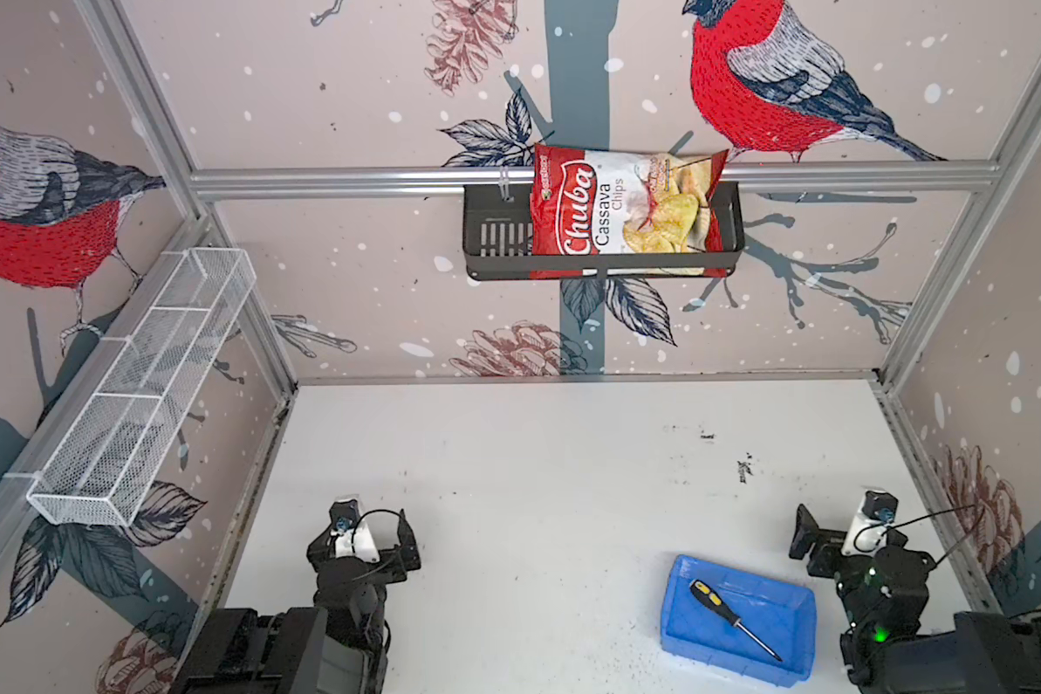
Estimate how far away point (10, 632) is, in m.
0.657
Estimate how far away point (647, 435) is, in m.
1.153
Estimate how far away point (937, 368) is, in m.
1.180
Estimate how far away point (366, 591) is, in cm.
71.5
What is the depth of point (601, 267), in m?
0.916
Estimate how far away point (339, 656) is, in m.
0.629
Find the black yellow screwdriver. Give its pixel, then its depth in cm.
(709, 595), 91.9 cm
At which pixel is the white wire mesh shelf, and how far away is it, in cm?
(102, 473), 70.7 cm
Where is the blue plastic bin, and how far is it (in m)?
(784, 615), 0.920 m
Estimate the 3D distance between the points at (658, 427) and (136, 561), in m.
0.834
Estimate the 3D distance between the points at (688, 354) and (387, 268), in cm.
58.2
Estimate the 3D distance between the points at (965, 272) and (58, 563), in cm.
135.1
